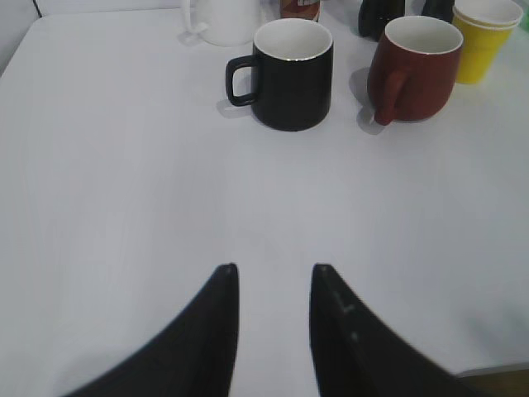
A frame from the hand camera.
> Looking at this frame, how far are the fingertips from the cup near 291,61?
11.8 inches
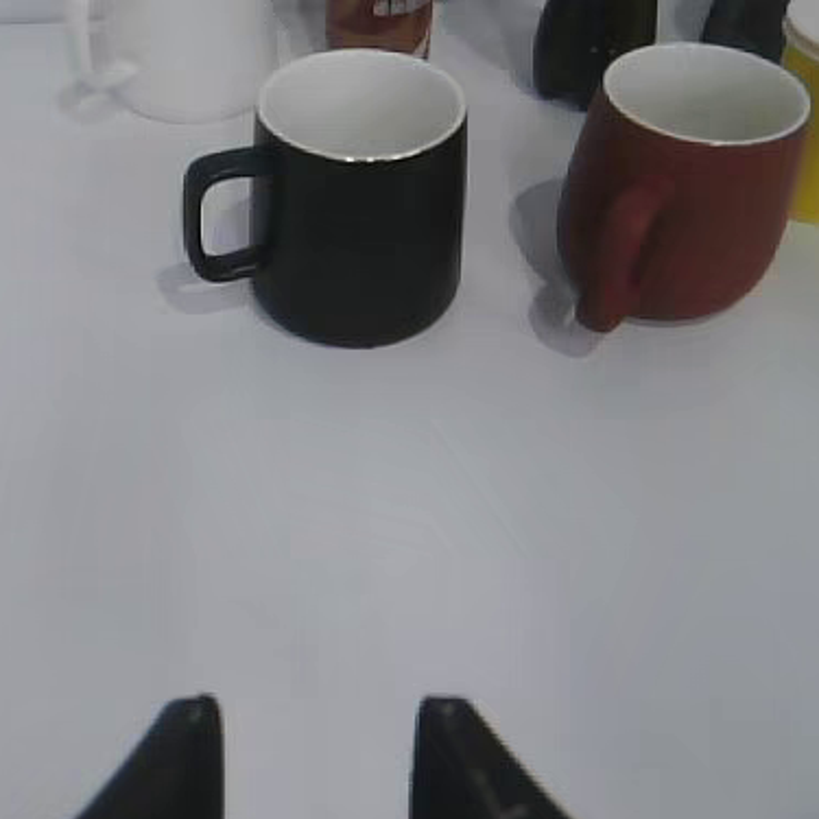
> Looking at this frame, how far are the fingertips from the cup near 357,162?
11.8 inches
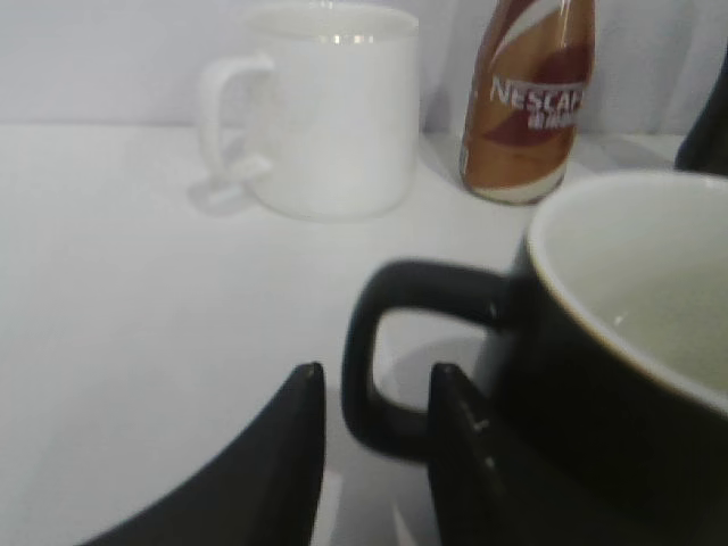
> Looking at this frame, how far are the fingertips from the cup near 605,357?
2.1 inches
